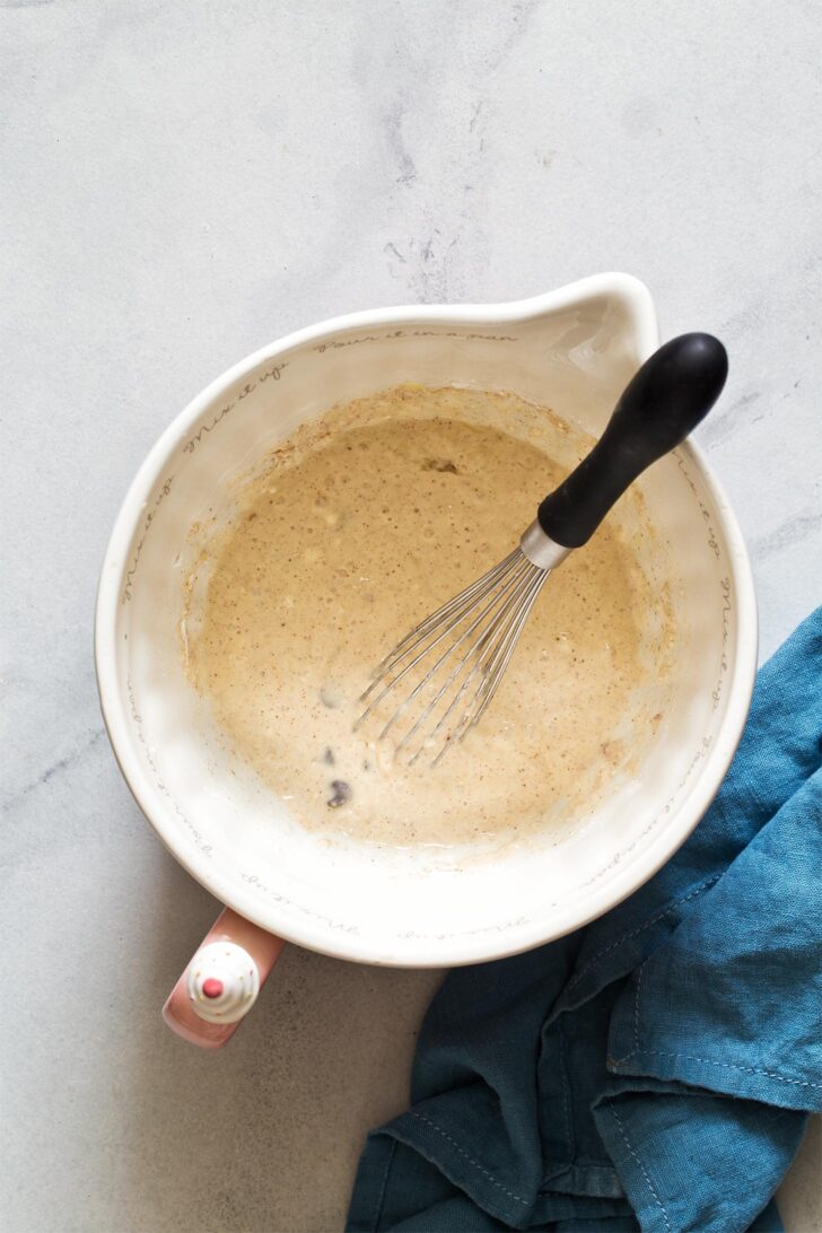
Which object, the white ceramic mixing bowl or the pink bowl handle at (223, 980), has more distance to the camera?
white ceramic mixing bowl
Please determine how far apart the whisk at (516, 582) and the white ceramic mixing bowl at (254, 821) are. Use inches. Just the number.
5.5
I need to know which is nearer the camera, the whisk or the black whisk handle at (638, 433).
black whisk handle
